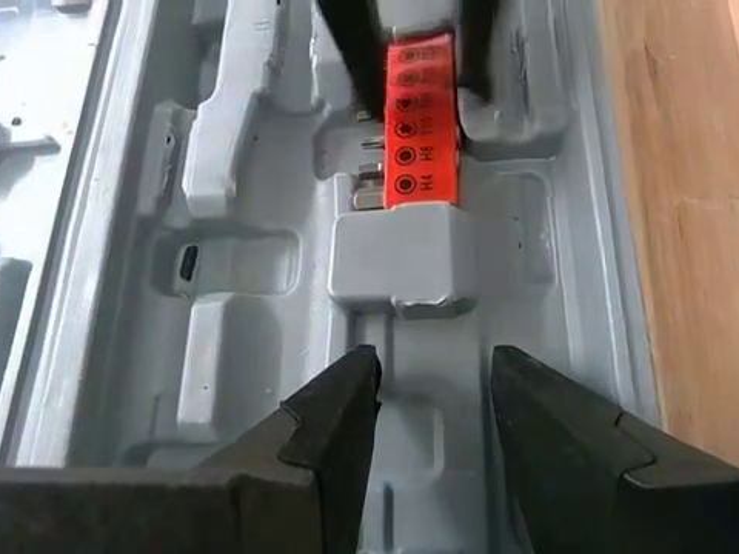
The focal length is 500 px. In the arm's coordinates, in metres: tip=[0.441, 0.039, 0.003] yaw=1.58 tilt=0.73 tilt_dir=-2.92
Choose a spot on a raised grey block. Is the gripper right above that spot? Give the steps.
Raised grey block: pixel (399, 253)
Spot straight below the gripper: (433, 368)
Gap right in the image ≈ -0.005 m
Gap up in the image ≈ 0.021 m
Image right, in the arm's axes = (cos(yaw), sin(yaw)) = (cos(1.58), sin(1.58)) = (-0.009, 1.000)
Image up, in the arm's axes = (-sin(yaw), cos(yaw)) = (-1.000, -0.009)
Move = gap right × image right + gap up × image up = -0.005 × (-0.009, 1.000) + 0.021 × (-1.000, -0.009) = (-0.021, -0.005) m
Goal = tip + move = (0.441, 0.039) + (-0.021, -0.005) = (0.420, 0.034) m
Distance to move = √((-0.021)² + (-0.005)²) = 0.022 m
Lined up (within 0.02 m)? 0.022 ≥ 0.02, so no
